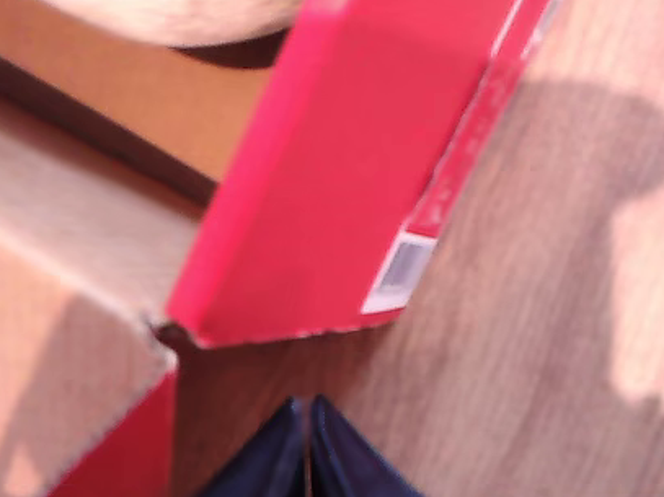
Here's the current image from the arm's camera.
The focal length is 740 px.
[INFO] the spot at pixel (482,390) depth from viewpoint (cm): 19.6
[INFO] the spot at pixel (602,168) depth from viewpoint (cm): 19.0
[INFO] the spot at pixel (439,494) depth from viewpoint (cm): 19.8
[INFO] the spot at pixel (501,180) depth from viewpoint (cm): 19.8
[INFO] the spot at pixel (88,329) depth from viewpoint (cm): 10.4
